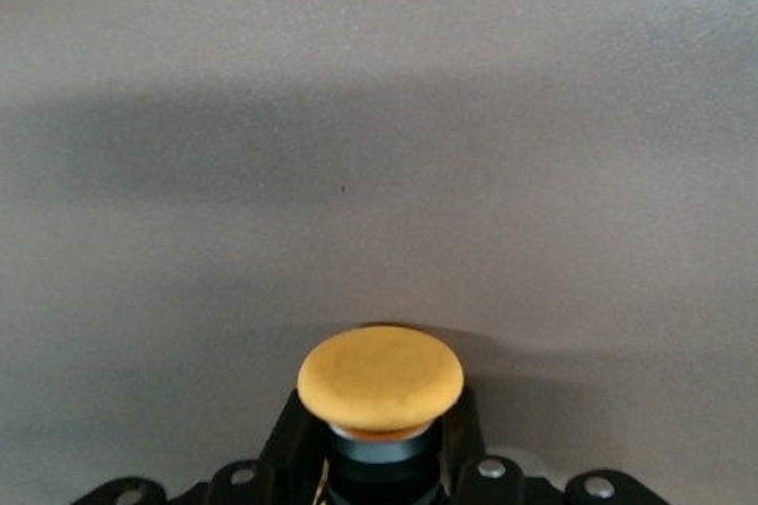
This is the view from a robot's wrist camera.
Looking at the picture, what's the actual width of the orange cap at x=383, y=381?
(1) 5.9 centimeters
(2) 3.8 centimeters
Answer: (2)
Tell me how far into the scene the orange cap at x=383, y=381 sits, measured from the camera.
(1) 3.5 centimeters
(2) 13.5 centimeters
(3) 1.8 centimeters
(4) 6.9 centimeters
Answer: (2)
